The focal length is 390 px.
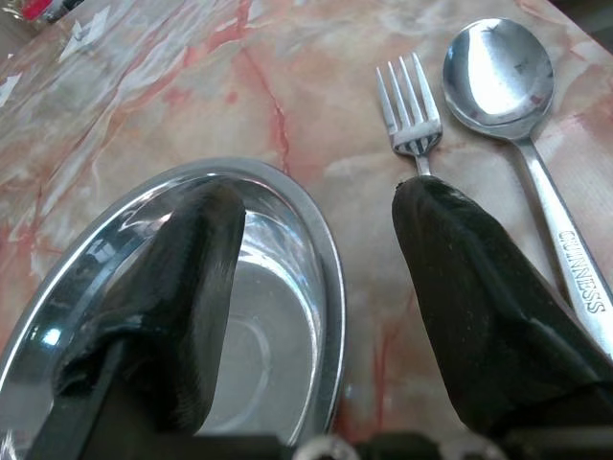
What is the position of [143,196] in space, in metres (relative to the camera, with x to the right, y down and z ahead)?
(-0.074, -0.013, 0.175)

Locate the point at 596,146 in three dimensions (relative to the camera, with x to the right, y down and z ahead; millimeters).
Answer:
(107, -29, 138)

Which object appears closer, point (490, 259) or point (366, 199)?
point (490, 259)

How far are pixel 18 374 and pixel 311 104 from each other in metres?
0.194

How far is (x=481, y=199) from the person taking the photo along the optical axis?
146 mm

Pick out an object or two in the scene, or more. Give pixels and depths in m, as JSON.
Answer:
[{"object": "spoon", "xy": [498, 67], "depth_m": 0.157}, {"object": "bowl", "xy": [259, 364], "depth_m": 0.153}, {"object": "fork", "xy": [410, 120], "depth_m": 0.182}]

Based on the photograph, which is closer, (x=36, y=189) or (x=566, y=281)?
(x=566, y=281)

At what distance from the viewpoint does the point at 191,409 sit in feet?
0.216

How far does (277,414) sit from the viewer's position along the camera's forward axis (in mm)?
139

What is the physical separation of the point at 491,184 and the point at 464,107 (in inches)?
1.47

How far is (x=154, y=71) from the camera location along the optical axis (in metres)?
0.381

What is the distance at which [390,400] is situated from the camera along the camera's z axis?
0.125 m

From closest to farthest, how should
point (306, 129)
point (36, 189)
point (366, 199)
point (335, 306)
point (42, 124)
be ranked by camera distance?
point (335, 306), point (366, 199), point (306, 129), point (36, 189), point (42, 124)

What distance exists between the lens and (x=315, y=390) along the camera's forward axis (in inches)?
3.74

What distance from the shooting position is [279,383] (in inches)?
5.70

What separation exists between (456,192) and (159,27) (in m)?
0.480

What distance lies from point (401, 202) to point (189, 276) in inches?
2.48

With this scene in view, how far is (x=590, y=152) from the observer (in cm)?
13.7
